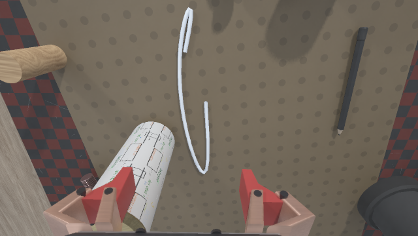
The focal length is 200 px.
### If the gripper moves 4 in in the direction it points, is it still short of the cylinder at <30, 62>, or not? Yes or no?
No.

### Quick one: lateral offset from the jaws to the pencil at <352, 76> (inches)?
6.7 to the right

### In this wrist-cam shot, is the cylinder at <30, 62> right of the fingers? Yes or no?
No.

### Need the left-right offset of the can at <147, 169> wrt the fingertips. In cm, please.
3.8 to the left

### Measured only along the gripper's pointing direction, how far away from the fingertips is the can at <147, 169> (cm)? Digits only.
3.0

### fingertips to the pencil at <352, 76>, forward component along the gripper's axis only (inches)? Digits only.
4.2

